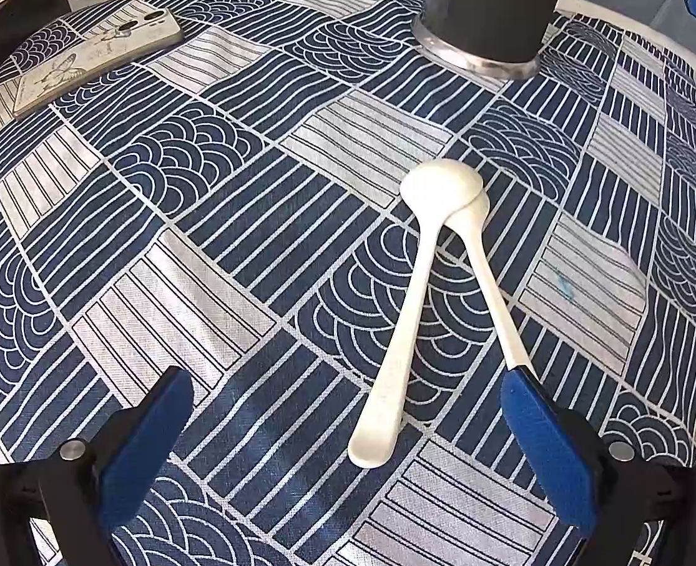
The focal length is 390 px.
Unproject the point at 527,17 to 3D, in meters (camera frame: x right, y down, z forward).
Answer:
(0.133, -0.191, 0.208)

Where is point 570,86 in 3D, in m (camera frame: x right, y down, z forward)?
(0.193, -0.166, 0.258)

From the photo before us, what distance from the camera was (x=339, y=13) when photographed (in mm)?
275

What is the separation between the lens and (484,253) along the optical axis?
0.18m

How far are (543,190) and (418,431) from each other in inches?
6.07

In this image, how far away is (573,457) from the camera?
0.07m

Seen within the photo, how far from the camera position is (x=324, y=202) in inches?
7.27

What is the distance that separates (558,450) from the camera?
74mm

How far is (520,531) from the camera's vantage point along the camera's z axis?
0.12 m

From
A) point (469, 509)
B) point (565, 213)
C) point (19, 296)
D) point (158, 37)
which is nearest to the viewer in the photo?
point (469, 509)

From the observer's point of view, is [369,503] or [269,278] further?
[269,278]

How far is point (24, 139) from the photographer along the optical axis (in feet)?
0.64

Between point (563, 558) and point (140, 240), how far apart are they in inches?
9.78

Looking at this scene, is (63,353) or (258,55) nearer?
(63,353)

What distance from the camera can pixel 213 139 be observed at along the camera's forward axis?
0.20m

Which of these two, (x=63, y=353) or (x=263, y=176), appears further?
(x=263, y=176)

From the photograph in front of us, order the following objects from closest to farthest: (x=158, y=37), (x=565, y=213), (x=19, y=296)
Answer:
(x=19, y=296)
(x=565, y=213)
(x=158, y=37)

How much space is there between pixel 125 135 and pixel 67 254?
86 millimetres

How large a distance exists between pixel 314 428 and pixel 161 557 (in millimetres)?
86

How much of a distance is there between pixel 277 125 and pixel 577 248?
0.18 meters

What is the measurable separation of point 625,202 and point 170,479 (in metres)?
0.30

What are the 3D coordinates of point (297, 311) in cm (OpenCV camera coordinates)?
(-2.1, 1.2, 16.0)

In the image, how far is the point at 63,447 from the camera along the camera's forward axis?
62mm
